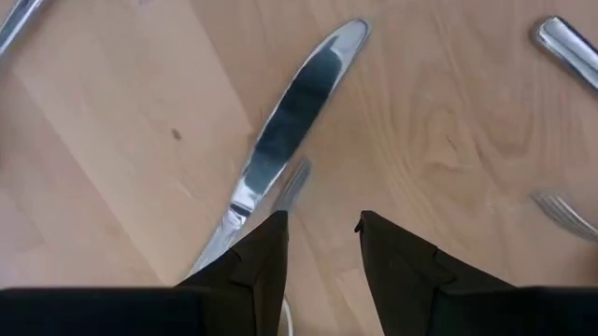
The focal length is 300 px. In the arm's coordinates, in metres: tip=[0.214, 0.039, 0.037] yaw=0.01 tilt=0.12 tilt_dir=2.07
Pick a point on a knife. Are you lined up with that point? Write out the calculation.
Knife: pixel (294, 112)
Where the gripper would land: (327, 187)
Gap right in the image ≈ -0.016 m
Gap up in the image ≈ 0.037 m
Image right, in the arm's axes = (cos(yaw), sin(yaw)) = (cos(0.01), sin(0.01)) = (1.000, 0.010)
Image up, in the arm's axes = (-sin(yaw), cos(yaw)) = (-0.010, 1.000)
Move = gap right × image right + gap up × image up = -0.016 × (1.000, 0.010) + 0.037 × (-0.010, 1.000) = (-0.016, 0.037) m
Goal = tip + move = (0.214, 0.039) + (-0.016, 0.037) = (0.198, 0.076) m
Distance to move = √((-0.016)² + 0.037²) = 0.040 m
Lined up (within 0.02 m)? 0.040 ≥ 0.02, so no
